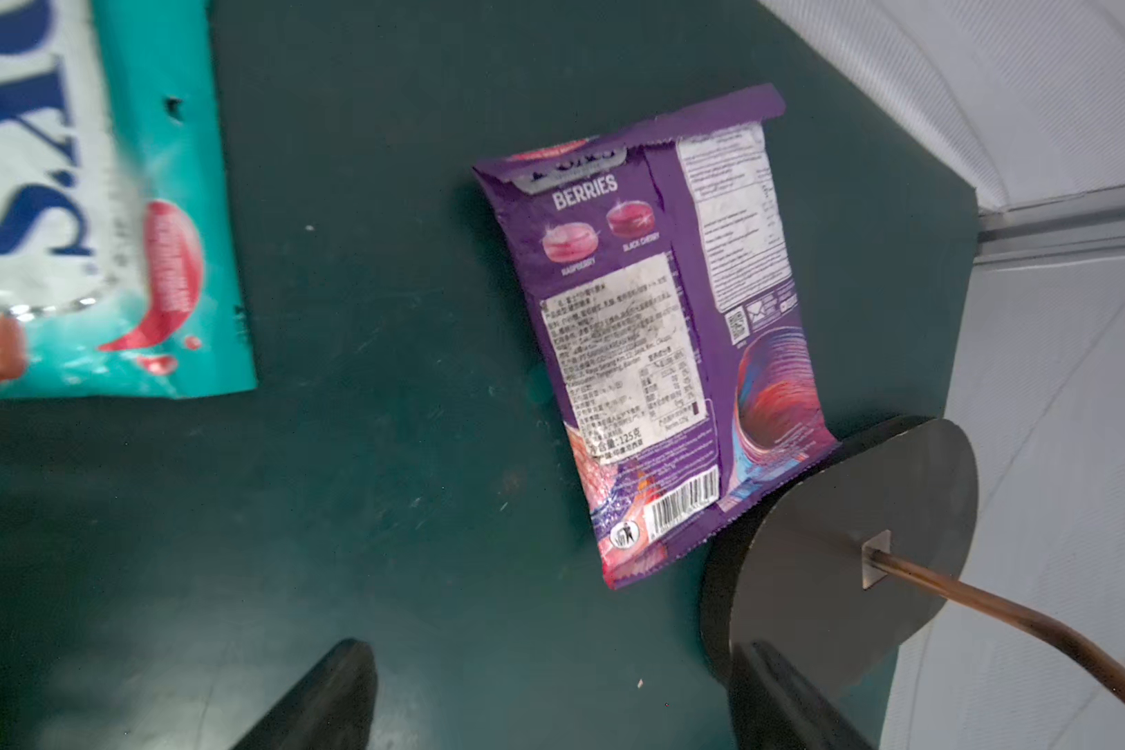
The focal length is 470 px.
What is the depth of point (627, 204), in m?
0.164
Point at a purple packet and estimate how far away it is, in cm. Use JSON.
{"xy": [657, 324], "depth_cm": 17.5}
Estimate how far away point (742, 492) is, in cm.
20.8
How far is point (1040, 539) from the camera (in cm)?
31.4
